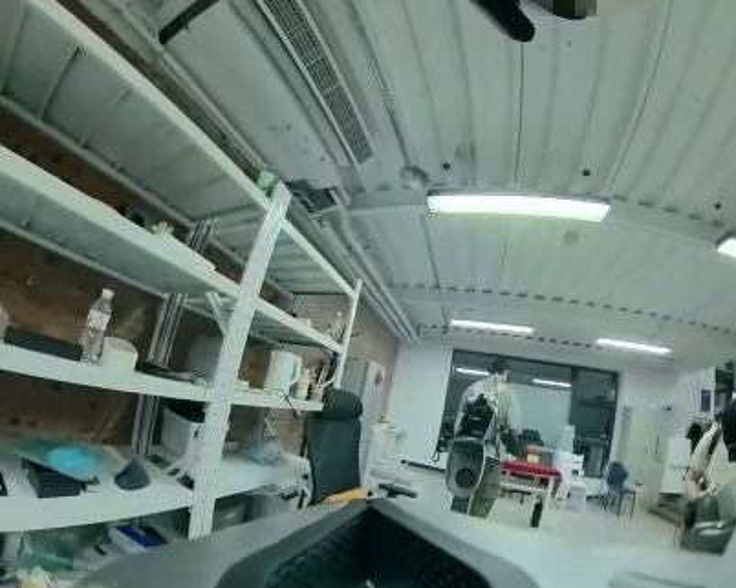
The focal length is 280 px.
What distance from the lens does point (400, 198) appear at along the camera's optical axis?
2243 millimetres

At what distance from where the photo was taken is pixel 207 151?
2.854 ft

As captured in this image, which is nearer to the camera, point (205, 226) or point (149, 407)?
point (149, 407)

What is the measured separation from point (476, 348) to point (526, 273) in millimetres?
2189

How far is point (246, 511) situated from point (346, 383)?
145.4cm

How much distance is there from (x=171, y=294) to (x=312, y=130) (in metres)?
1.22

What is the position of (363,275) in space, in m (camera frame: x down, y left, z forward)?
(-0.205, 0.049, 3.083)

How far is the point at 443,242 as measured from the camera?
2.85 metres

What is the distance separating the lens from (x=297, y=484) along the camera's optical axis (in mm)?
1425

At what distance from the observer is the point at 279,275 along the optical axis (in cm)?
193.9

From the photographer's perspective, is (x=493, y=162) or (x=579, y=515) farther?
(x=579, y=515)

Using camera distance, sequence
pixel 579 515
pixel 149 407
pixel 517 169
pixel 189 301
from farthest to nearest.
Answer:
1. pixel 579 515
2. pixel 517 169
3. pixel 189 301
4. pixel 149 407

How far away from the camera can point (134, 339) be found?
1121 mm

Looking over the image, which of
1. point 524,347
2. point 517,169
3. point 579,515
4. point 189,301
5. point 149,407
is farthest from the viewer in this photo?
point 524,347

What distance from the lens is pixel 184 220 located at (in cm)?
135.9

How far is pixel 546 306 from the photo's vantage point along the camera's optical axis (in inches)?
126.99

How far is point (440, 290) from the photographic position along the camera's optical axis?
3736 mm

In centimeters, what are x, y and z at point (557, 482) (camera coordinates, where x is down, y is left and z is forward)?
(157.5, -173.0, 180.7)

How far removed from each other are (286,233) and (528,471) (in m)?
2.57

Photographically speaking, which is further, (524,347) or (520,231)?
(524,347)

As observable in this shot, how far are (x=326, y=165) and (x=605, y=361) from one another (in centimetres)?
539.2

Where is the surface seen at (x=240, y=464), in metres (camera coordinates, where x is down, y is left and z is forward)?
(0.878, 0.680, 1.185)

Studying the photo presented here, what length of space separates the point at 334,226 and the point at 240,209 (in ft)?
4.11
